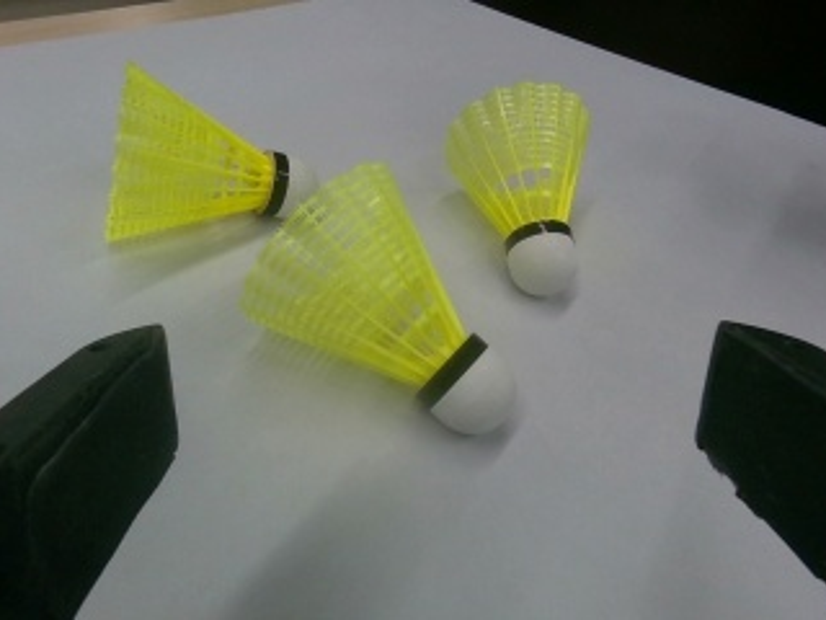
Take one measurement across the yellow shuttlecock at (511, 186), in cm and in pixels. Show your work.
Physical span ≈ 4.8 cm
Edges: (459, 182), (575, 192)
Span in pixels = √((575 - 459)² + (192 - 182)²) = 116 px
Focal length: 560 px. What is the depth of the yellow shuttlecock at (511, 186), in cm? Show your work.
Depth = focal length · physical span / span in pixels = 560 · 4.8 / 116 = 23.2 cm
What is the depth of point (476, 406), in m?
0.159
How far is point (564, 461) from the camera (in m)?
0.169
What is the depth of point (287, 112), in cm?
31.2
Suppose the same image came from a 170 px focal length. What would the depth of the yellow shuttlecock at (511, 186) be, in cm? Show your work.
Depth = focal length · physical span / span in pixels = 170 · 4.8 / 116 = 7.0 cm
